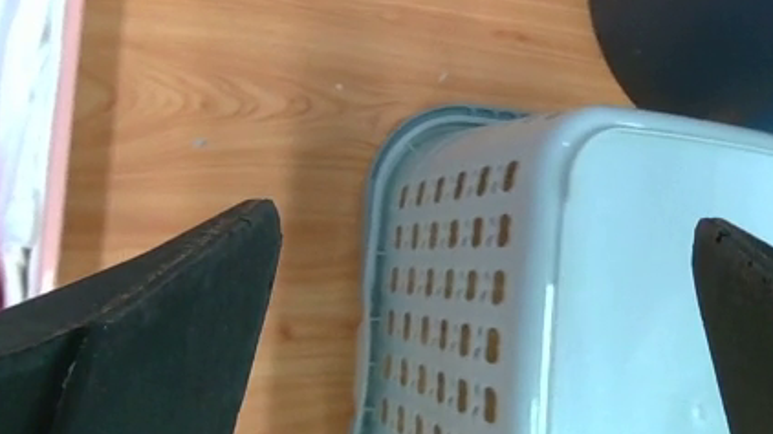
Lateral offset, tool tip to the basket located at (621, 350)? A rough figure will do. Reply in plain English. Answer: The side offset from the fingertips to the basket located at (621, 350) works out to 51 mm right.
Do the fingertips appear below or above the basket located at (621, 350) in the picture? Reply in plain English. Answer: The fingertips appear above the basket located at (621, 350) in the picture.
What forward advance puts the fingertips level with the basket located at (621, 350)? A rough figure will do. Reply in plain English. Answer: In the gripper's forward direction, the gap from the tips to the basket located at (621, 350) measures 29 mm.
